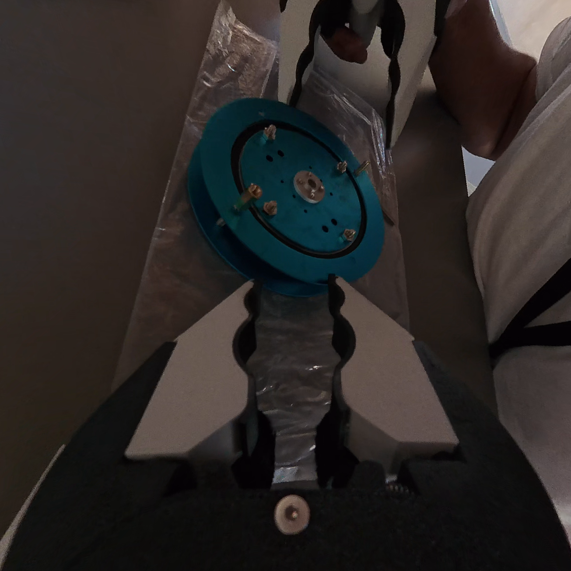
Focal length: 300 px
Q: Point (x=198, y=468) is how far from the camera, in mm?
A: Approximately 61 mm.
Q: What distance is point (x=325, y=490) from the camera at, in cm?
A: Approximately 5 cm.
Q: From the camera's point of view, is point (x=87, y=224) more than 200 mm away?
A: No.
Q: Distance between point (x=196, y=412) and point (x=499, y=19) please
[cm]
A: Approximately 392 cm.
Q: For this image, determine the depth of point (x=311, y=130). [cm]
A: Approximately 20 cm.
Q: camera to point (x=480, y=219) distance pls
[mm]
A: Approximately 298 mm.
